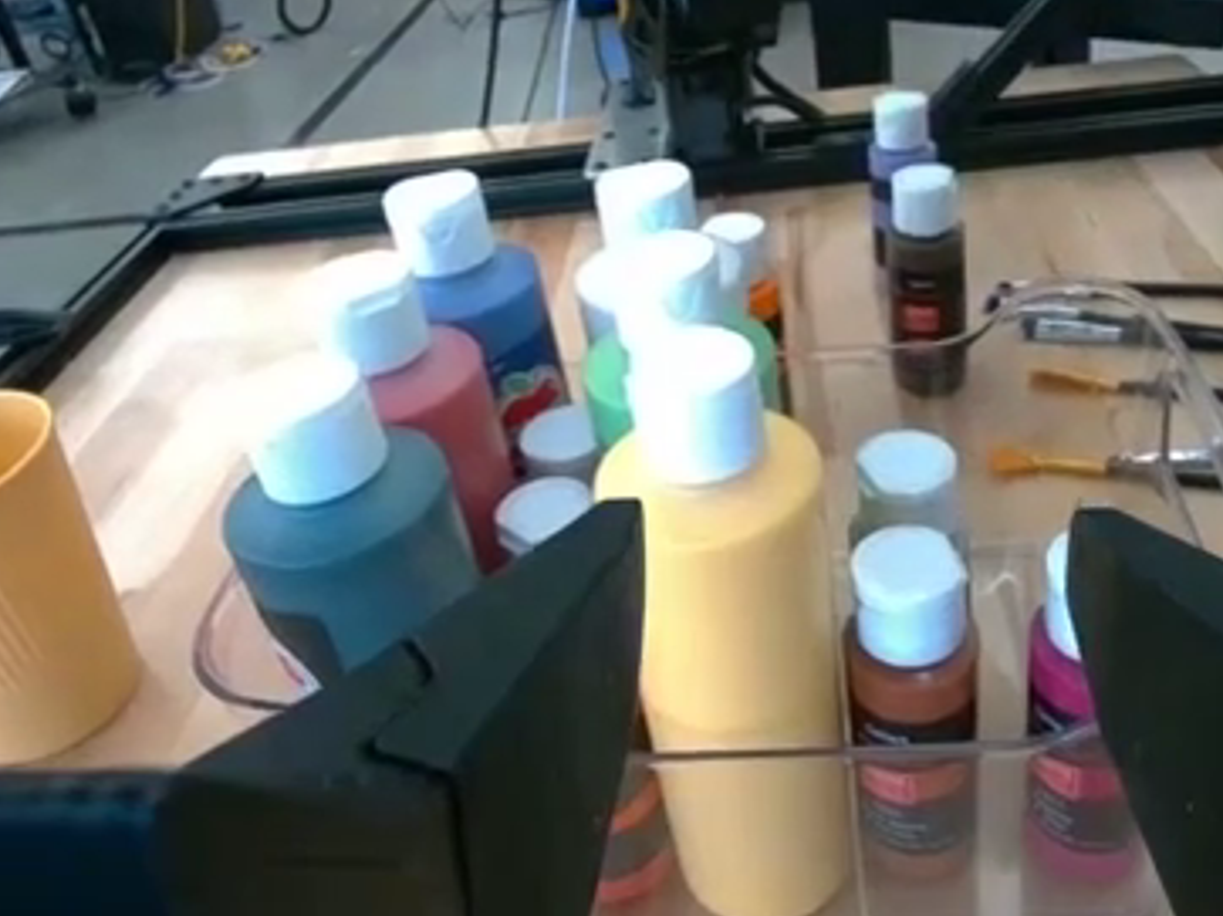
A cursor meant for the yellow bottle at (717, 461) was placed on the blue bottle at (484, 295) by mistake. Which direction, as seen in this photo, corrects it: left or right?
right
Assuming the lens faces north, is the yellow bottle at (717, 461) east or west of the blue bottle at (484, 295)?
east
